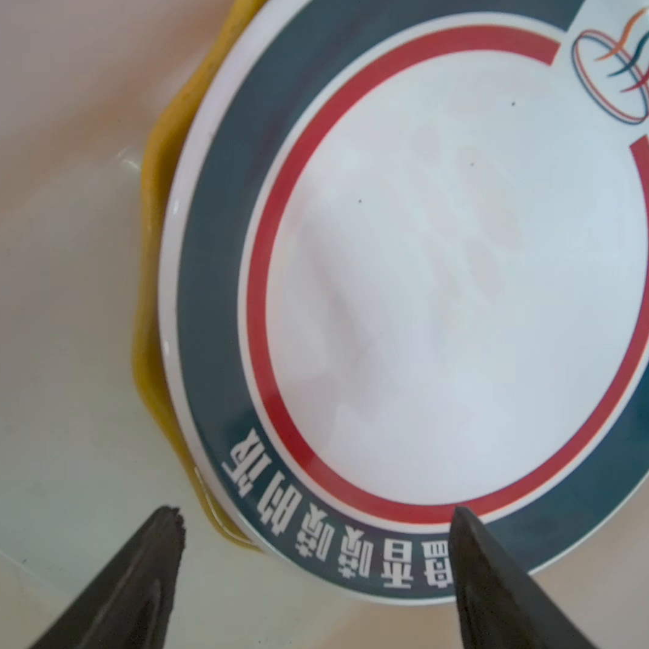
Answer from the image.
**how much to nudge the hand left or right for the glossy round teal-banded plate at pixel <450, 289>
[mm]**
About 45mm to the right.

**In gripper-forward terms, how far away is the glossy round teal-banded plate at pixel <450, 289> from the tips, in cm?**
5.2cm more.

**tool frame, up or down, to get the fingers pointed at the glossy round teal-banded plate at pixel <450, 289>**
Move the gripper up.

